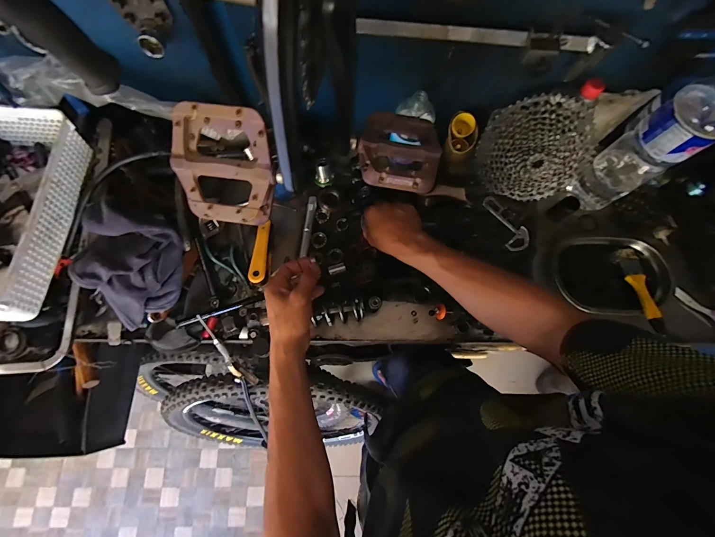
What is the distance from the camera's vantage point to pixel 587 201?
0.671 metres

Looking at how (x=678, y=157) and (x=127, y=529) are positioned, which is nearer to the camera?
(x=678, y=157)

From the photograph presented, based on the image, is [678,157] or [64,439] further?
[64,439]

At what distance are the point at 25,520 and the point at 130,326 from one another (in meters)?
1.386

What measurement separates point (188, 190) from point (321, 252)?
1.086 feet

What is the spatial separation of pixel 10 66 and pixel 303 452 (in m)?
0.702

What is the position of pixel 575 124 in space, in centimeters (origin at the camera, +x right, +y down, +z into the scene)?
(37.7, -24.8, 55.9)

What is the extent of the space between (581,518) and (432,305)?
0.414 meters

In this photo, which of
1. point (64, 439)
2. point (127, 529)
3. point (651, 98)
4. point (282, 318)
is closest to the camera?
point (282, 318)

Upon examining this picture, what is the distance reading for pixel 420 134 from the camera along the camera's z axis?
0.406 metres

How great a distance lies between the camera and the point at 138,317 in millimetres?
528

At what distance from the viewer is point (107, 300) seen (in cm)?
50.9

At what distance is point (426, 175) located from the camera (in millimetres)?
376

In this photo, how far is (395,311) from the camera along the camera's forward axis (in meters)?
0.605

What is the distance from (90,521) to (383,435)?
143.7cm

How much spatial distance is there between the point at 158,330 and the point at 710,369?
68.3cm

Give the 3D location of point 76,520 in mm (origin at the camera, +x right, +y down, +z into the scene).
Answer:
(-1053, 946, 1215)

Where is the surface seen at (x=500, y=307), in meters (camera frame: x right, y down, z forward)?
(0.190, 0.052, 0.428)

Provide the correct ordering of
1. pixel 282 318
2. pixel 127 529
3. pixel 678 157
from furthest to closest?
pixel 127 529, pixel 678 157, pixel 282 318

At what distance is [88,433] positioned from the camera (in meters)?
0.648

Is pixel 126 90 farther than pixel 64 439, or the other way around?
pixel 64 439

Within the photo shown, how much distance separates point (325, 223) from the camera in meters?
0.647

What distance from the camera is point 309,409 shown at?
414mm
